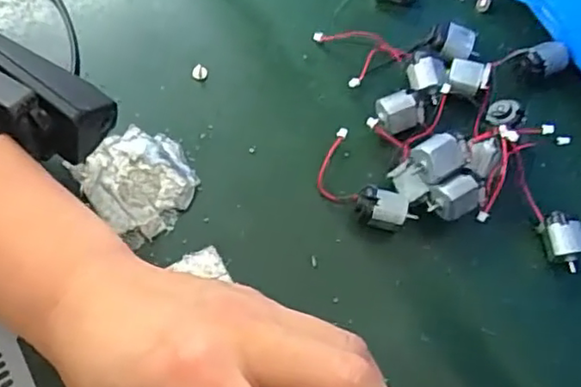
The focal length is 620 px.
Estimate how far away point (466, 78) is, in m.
0.321
